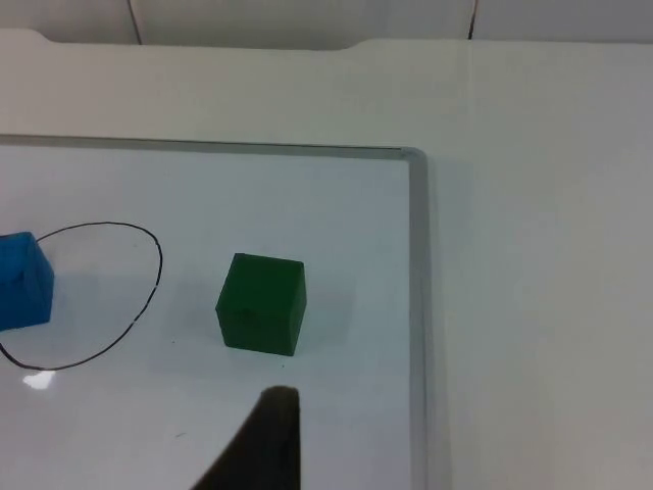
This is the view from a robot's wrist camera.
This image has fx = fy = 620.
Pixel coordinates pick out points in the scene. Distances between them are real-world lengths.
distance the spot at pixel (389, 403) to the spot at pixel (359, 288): 0.098 m
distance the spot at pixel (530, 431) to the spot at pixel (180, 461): 0.217 m
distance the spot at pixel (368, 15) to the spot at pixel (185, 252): 0.383 m
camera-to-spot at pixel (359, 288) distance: 0.469 m
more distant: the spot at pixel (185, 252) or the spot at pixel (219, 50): The spot at pixel (219, 50)
